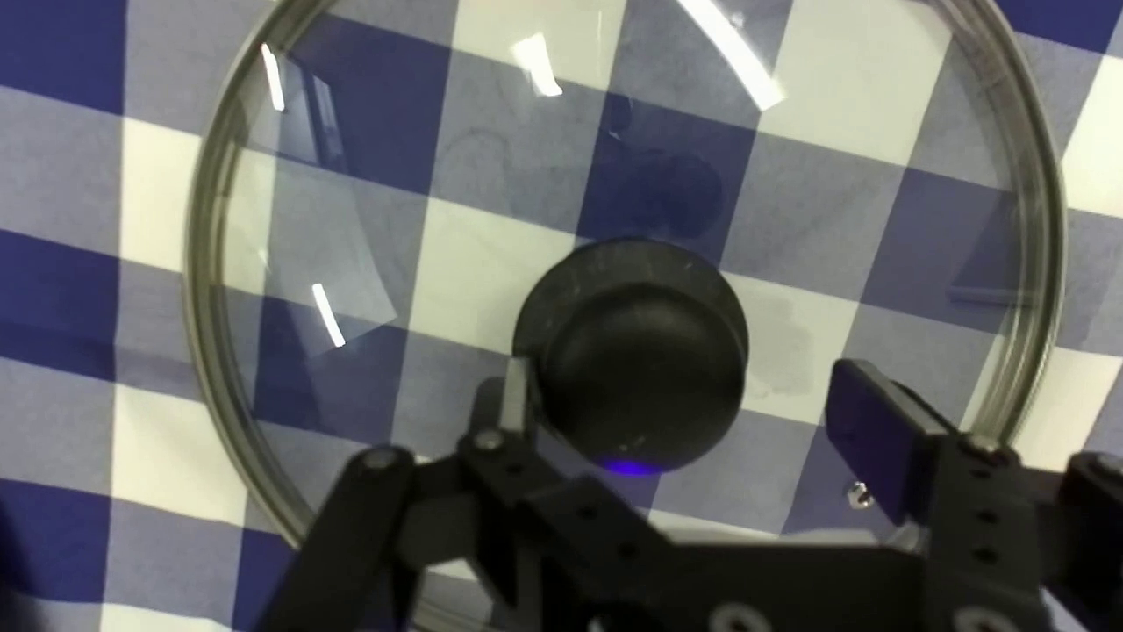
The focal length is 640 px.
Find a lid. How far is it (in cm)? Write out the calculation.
Position in the image: (804, 137)
Edge pixels: (188, 271), (1061, 271)
Apparent span = 1061 − 188 = 873 px
Actual span ≈ 25.0 cm
Depth = focal length × actual span ÷ apparent span = 640 × 25.0 ÷ 873 = 18.3 cm
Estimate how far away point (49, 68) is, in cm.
17.5
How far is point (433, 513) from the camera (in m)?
0.110
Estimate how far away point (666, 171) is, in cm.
18.2
